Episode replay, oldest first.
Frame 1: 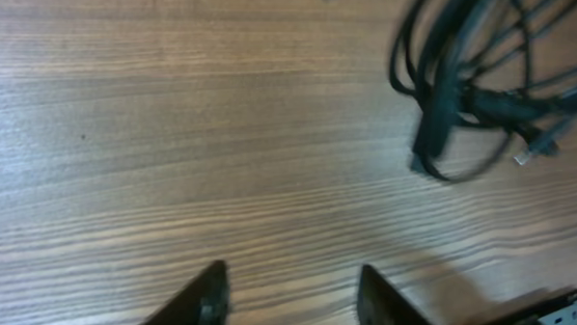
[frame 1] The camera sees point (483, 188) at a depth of 44 cm.
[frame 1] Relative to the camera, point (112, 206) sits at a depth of 30 cm.
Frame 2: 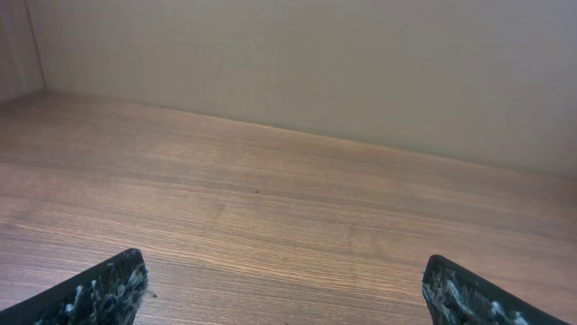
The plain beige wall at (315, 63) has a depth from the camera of 57 cm.
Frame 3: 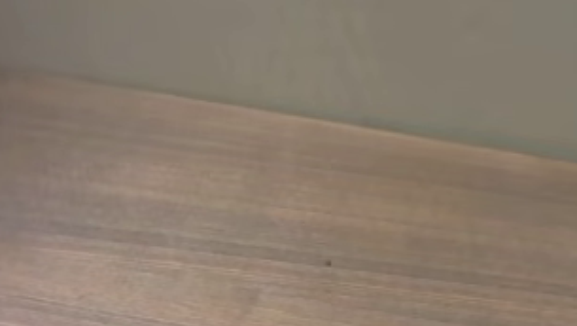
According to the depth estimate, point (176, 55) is 65 cm from the camera.
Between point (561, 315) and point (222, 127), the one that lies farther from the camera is point (222, 127).
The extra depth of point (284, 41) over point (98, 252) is 21 cm.
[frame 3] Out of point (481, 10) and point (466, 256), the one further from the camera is point (481, 10).
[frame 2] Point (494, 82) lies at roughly 56 cm from the camera.
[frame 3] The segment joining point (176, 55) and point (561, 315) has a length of 45 cm.
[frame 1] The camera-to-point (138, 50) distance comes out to 30 cm.
